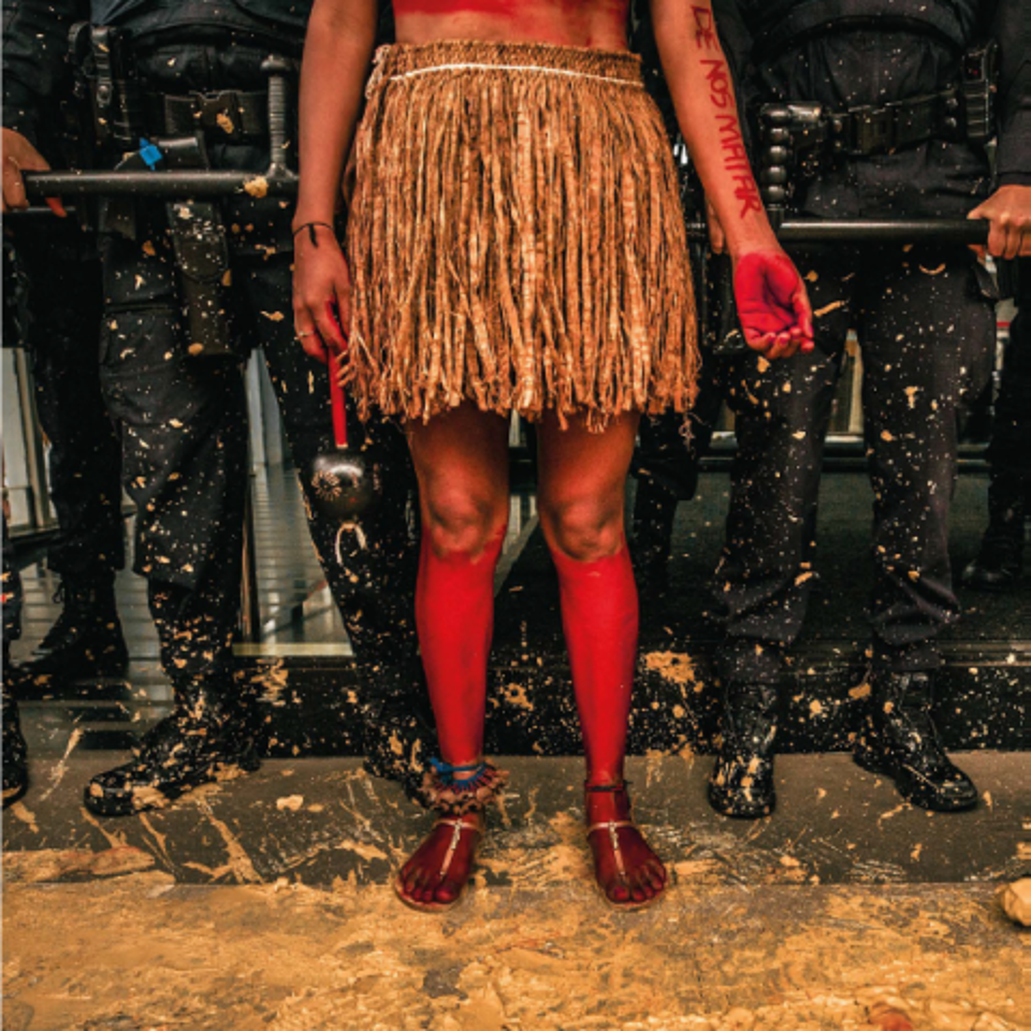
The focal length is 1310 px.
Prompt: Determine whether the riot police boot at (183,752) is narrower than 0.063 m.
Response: No

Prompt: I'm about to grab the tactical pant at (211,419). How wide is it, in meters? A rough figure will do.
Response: 0.4 m

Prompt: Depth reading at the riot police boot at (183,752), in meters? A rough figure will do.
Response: 1.8 m

